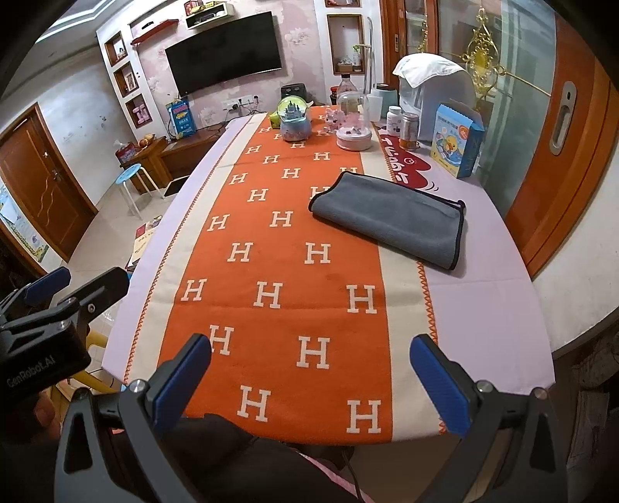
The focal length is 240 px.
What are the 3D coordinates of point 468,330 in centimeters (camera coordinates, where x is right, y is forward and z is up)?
(24.6, 30.0, -10.1)

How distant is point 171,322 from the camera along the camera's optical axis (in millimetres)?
369

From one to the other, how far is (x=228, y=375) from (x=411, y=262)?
13.76 inches

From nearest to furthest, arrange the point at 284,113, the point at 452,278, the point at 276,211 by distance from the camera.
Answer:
the point at 452,278 < the point at 276,211 < the point at 284,113

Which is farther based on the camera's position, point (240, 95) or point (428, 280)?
point (240, 95)

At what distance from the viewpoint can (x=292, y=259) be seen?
42.0 centimetres

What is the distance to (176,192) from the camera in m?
2.060

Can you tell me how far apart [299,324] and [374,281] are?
5.43 inches

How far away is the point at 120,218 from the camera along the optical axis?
202.4 cm

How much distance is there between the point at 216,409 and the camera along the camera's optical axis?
0.911 ft

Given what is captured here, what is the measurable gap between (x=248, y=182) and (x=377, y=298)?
1.454 ft

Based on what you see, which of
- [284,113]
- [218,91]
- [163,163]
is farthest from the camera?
[163,163]

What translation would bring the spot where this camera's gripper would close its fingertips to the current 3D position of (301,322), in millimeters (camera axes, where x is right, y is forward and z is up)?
(-15, 218, -48)

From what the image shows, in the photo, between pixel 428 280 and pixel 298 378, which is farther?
pixel 428 280

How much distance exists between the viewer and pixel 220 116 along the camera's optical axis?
2027mm

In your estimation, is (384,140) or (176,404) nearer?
(176,404)

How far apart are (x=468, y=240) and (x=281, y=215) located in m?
0.394

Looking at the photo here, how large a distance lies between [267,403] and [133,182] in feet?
9.743

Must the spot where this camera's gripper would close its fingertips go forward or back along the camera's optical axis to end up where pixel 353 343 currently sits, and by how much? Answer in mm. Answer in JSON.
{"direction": "forward", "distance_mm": 191}

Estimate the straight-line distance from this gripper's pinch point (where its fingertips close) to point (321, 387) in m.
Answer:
0.203

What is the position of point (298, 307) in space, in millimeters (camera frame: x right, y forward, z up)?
(-19, 363, -64)

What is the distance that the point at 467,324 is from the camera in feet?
1.002

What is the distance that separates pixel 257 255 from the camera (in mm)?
433

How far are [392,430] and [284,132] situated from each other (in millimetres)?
806

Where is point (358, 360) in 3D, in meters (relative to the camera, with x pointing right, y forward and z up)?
(0.066, 0.304, -0.130)

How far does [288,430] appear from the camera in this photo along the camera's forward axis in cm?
25.6

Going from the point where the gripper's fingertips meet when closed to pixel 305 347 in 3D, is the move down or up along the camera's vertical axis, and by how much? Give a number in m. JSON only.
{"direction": "down", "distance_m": 0.079}
